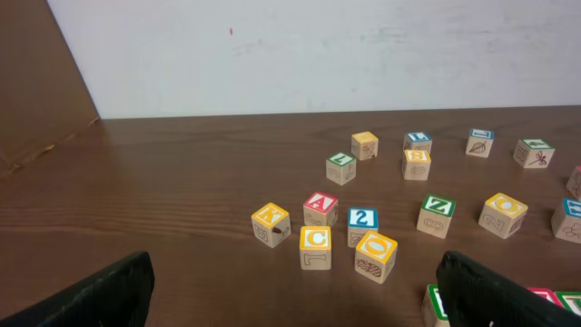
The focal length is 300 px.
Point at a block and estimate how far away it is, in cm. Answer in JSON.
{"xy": [503, 213], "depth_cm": 29.1}
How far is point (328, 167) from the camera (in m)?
0.405
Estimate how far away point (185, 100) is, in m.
0.639
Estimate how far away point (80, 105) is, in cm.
63.2
